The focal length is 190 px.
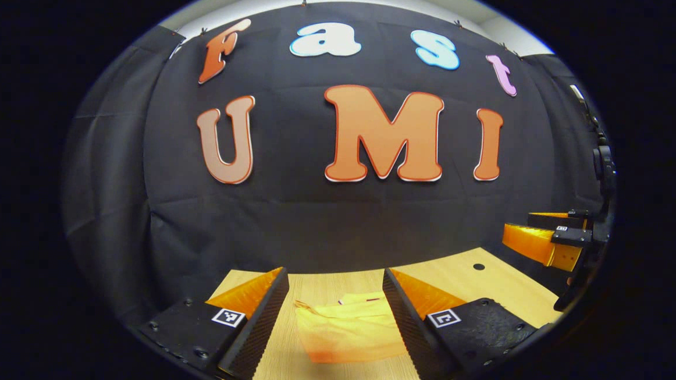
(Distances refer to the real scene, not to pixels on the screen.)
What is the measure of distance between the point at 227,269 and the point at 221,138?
59.2 cm

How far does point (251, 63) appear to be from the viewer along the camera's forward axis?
0.474 m

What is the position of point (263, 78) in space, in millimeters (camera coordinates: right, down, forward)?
(-248, -429, 484)

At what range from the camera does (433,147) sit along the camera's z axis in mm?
527

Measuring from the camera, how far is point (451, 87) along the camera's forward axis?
0.475 meters

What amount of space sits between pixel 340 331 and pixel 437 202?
54.9cm

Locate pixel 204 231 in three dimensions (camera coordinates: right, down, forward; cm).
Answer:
(-52.0, 18.3, 57.2)

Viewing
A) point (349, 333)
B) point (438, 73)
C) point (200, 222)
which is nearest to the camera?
point (349, 333)

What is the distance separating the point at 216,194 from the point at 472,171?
92.3 cm

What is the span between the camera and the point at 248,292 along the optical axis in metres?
0.097

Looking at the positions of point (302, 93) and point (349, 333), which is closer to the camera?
point (349, 333)

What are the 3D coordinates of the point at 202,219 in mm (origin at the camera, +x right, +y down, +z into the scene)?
(-517, 126, 563)

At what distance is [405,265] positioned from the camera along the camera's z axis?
2.148ft

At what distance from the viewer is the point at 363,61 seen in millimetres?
472

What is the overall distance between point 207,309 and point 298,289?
0.580 metres

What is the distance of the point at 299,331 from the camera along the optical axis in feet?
1.120

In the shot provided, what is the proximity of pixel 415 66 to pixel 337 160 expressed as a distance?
18.98 inches

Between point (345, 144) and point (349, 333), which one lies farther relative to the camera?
point (345, 144)

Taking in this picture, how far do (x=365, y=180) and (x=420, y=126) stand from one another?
26.3 cm

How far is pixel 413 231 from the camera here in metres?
0.613

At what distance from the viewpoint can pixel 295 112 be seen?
501 mm

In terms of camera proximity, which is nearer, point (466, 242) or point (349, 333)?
point (349, 333)

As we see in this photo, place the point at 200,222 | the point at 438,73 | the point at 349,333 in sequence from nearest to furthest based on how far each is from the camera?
the point at 349,333
the point at 438,73
the point at 200,222
